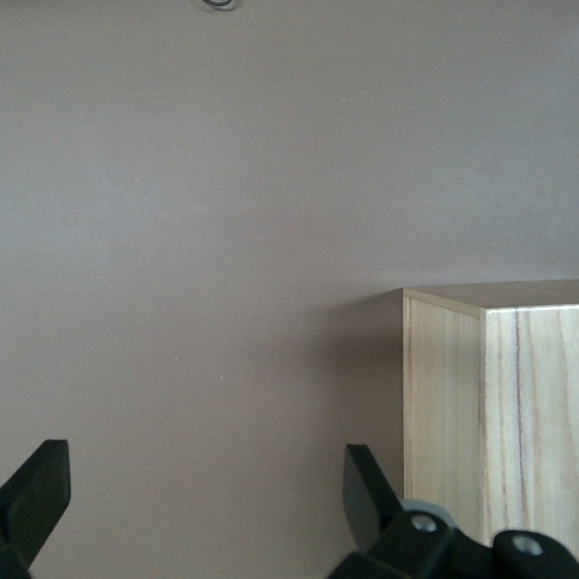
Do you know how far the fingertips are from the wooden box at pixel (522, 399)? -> It measures 37.7 centimeters.
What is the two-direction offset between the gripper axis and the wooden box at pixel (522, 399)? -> You'd move 27.1 centimeters right and 5.6 centimeters down.
